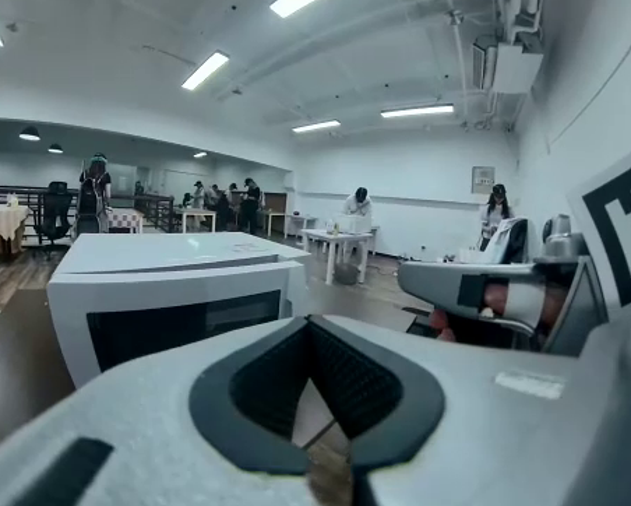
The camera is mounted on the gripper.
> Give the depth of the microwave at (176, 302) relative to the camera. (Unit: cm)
24.2 cm
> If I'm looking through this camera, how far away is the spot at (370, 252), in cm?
523.4 cm
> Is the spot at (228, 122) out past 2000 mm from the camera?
yes
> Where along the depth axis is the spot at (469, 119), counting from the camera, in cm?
325.5 cm
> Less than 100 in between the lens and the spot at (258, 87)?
no
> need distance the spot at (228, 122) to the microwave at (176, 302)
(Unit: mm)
5242 mm
